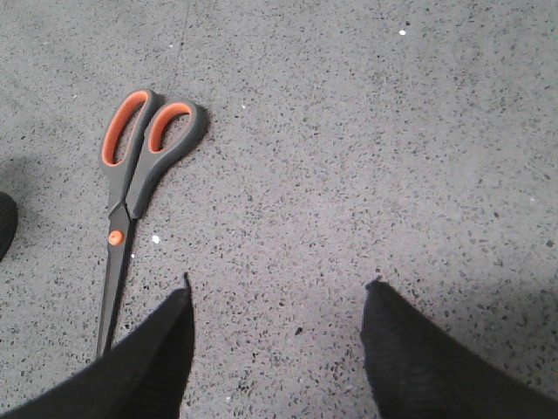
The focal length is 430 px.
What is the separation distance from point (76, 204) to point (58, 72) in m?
0.151

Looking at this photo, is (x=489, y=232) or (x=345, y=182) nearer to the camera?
(x=489, y=232)

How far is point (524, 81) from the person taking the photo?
9.89 inches

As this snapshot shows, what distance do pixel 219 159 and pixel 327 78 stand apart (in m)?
0.093

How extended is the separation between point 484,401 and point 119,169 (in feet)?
0.918

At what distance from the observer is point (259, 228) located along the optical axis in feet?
0.850

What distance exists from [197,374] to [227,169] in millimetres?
127

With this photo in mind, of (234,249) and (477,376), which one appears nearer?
(477,376)

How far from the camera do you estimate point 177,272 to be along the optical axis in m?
0.262

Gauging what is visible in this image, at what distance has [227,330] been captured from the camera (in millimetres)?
237

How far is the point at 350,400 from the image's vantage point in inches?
8.05

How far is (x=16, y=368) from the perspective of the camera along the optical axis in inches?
10.45

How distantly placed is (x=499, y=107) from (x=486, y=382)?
8.58 inches

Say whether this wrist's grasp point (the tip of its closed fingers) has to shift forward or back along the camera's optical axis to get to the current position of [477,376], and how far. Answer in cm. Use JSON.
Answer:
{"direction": "back", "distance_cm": 4.6}

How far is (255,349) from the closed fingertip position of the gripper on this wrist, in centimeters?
12.1

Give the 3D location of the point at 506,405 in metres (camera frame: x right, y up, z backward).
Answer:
(0.032, -0.030, -0.062)

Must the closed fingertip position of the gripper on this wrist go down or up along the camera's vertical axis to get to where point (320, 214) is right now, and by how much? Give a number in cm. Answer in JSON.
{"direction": "up", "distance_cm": 2.4}

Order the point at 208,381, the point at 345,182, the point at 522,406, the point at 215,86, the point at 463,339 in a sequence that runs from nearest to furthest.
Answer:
the point at 522,406 → the point at 463,339 → the point at 208,381 → the point at 345,182 → the point at 215,86

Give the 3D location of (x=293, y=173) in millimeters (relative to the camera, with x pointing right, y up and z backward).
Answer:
(7, 17, -269)

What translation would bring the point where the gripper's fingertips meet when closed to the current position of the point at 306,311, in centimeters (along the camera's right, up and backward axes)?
(1.2, -2.7, -11.1)

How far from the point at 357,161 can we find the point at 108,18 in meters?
0.293

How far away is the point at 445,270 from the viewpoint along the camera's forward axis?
21.7 cm

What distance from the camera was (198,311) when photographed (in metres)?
0.247

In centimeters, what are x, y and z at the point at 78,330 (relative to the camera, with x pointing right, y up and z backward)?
(-12.5, -8.0, -26.4)

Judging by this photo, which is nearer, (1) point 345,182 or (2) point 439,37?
(1) point 345,182

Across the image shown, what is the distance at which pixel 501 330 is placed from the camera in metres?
0.199

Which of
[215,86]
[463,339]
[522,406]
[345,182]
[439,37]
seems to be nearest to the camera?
[522,406]
